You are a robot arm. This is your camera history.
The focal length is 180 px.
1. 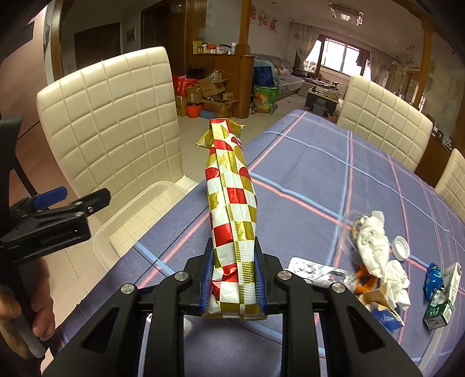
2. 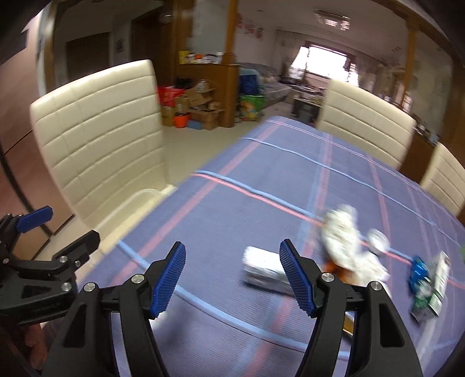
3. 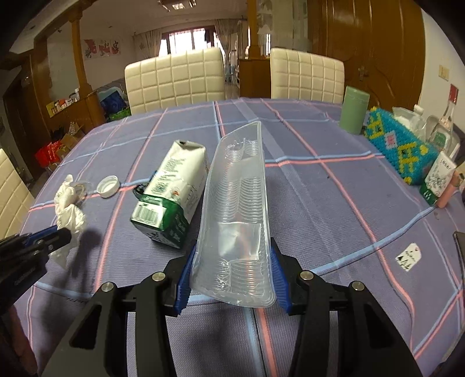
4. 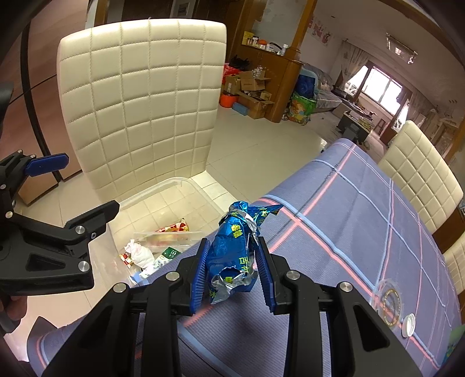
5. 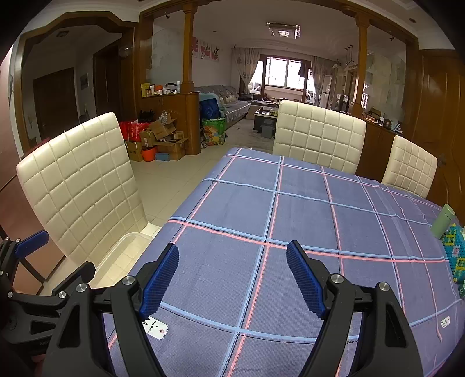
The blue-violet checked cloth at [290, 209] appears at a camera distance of 385 millimeters.
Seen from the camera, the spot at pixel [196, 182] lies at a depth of 1850 millimeters.
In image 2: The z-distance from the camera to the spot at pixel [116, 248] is 172 millimeters.
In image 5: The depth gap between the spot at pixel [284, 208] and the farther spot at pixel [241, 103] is 4094 millimeters.
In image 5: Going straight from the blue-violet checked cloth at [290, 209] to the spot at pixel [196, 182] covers 1561 millimeters.
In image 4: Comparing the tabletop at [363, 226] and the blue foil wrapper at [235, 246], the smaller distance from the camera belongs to the blue foil wrapper.
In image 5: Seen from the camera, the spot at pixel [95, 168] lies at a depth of 428 millimeters.
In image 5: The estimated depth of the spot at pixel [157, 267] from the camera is 85 millimeters.
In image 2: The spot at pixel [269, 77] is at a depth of 3966 millimeters.
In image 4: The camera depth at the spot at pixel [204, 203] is 378 millimeters.
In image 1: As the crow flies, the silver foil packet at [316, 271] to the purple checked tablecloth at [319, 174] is 187 millimeters.
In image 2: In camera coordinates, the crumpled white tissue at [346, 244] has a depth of 166 millimeters.
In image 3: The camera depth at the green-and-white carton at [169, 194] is 146 millimeters.
